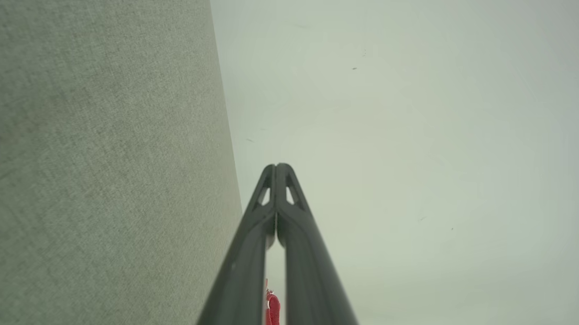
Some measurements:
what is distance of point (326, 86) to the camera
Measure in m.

about 0.436 m

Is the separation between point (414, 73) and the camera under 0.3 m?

no

